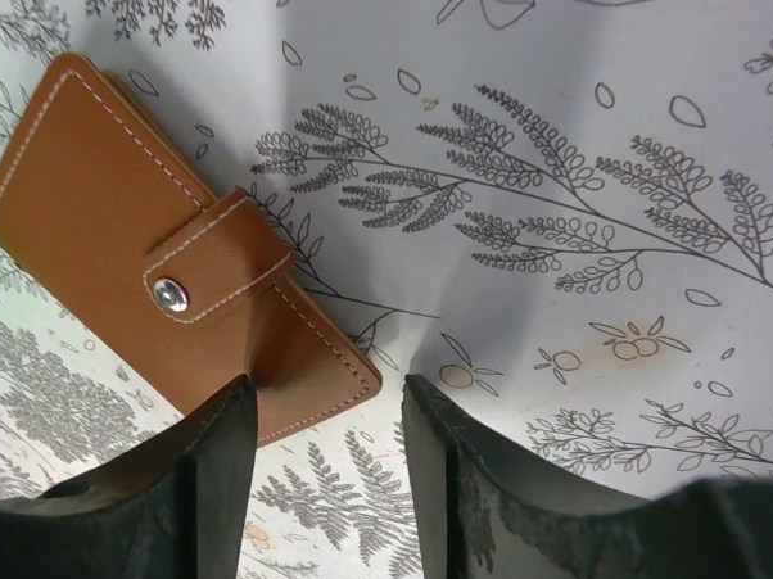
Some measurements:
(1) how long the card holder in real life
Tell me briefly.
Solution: Somewhere around 4.2 inches.
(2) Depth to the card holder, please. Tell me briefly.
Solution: That's 5.4 inches.
